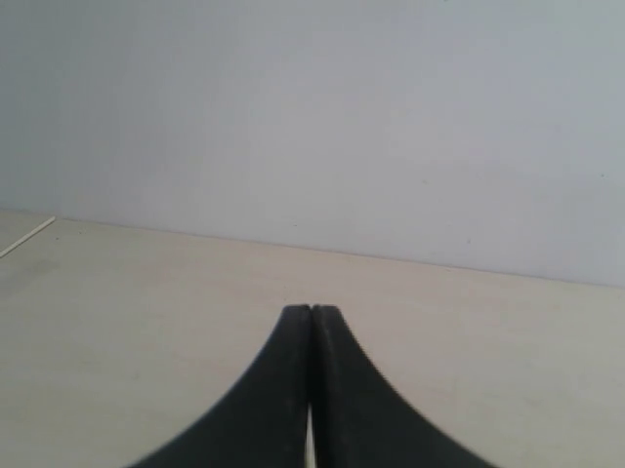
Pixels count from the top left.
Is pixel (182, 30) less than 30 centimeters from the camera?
nope

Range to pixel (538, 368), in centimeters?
That's 50.8 centimeters.

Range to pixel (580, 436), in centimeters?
I'd estimate 42.3 centimeters.

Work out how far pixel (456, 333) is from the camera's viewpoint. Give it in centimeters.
I'd say 55.0 centimeters.

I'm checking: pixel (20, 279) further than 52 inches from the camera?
nope

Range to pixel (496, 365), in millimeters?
It's 505 millimeters away.

